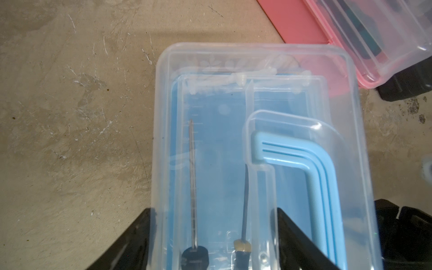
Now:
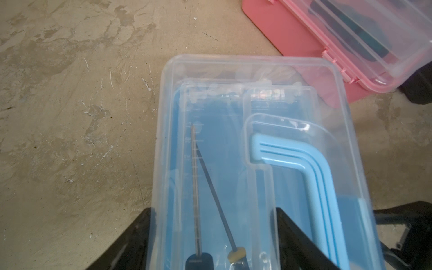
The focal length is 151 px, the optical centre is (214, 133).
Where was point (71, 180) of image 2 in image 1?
[64, 156]
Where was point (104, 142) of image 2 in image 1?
[101, 116]
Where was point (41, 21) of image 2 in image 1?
out of view
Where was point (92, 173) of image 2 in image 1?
[89, 149]
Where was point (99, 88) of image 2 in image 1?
[91, 55]
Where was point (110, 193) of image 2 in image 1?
[111, 171]
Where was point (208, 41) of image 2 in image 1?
[214, 16]
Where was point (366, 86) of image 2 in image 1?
[358, 81]
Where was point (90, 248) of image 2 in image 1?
[92, 226]
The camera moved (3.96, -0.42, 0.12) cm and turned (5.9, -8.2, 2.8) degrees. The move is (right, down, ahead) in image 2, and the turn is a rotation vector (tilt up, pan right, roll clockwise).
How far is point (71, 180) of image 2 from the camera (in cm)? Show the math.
In image 1: (64, 156)
Lens distortion: small
Without the rotation = (64, 156) rotated by (-5.9, 8.2, -2.8) degrees = (101, 175)
Shift in x = 101 − 71 = 30 px
Pixels from centre = 101 − 214 = -113 px
Depth = (focal length × move right − pixels from centre × move ahead) ÷ shift = (151 × 3.96 − (-113) × 0.12) ÷ 30 = (597.96 − (-13.56)) ÷ 30 = 611.52 ÷ 30 = 20.4 cm
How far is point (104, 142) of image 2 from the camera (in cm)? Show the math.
In image 1: (101, 116)
Lens distortion: small
Without the rotation = (101, 116) rotated by (-5.9, 8.2, -2.8) degrees = (132, 137)
Shift in x = 132 − 104 = 28 px
Pixels from centre = 132 − 214 = -82 px
Depth = (focal length × move right − pixels from centre × move ahead) ÷ shift = (151 × 3.96 − (-82) × 0.12) ÷ 28 = (597.96 − (-9.84)) ÷ 28 = 607.8 ÷ 28 = 21.7 cm
